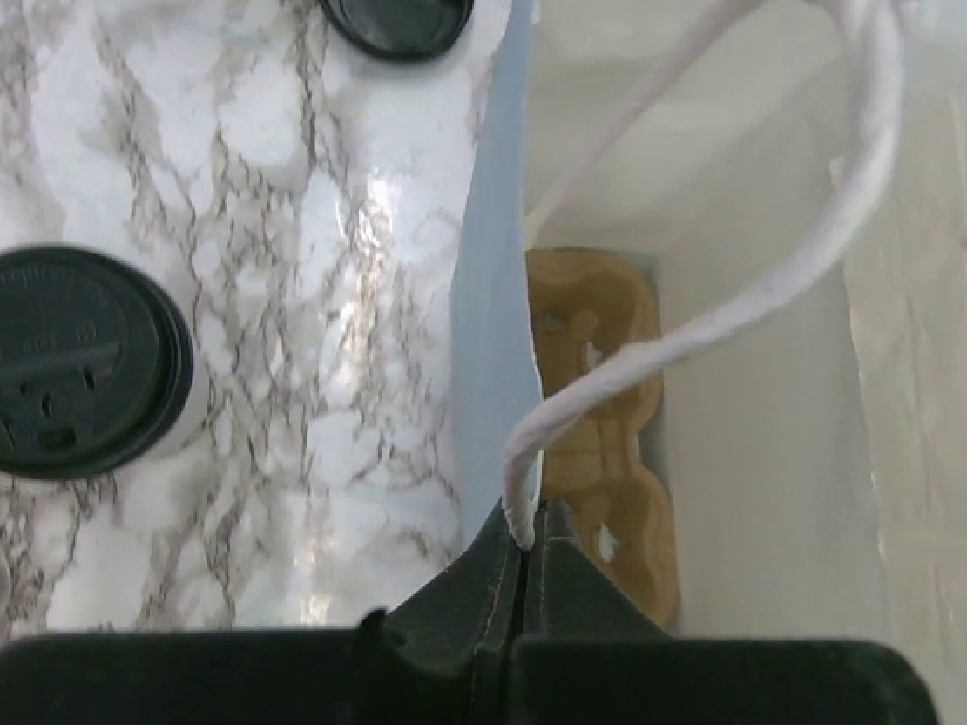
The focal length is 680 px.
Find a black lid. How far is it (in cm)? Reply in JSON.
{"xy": [94, 340], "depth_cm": 25.0}
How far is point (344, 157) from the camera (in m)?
0.40
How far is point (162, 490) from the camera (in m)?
0.36
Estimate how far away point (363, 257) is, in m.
0.39
